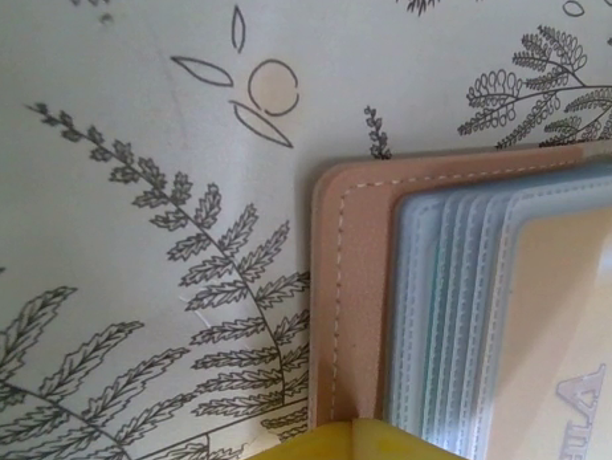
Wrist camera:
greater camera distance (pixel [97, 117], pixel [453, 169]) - pixel [453, 169]
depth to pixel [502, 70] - 8.9 centimetres
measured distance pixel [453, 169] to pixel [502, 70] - 2.1 centimetres
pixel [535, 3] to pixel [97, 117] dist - 7.4 centimetres
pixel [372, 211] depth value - 7.9 centimetres
